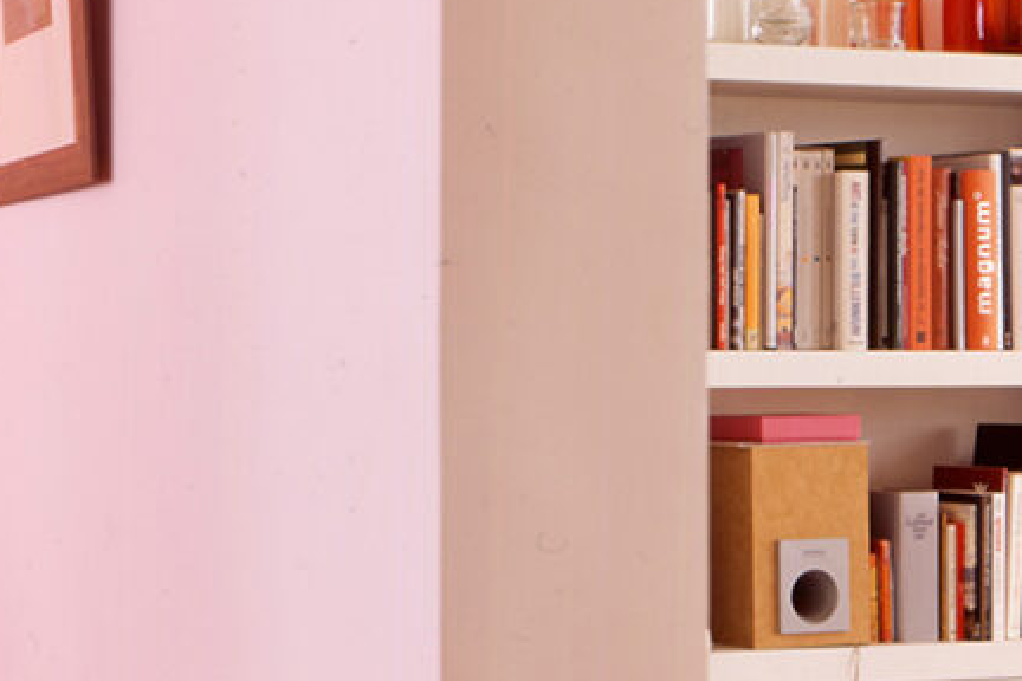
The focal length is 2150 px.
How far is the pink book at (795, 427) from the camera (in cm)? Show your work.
Edges: (709, 428), (862, 429)
Physical span ≈ 24.7 cm
Span in pixels = sqrt((862 - 709)^2 + (429 - 428)^2) = 153 px
Depth = focal length * physical span / span in pixels = 2150 * 24.7 / 153 = 347.1 cm
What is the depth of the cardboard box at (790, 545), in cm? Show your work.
Edges: (788, 443), (788, 648)
Physical span ≈ 32.8 cm
Span in pixels = 648 - 443 = 205 px
Depth = focal length * physical span / span in pixels = 2150 * 32.8 / 205 = 344.0 cm
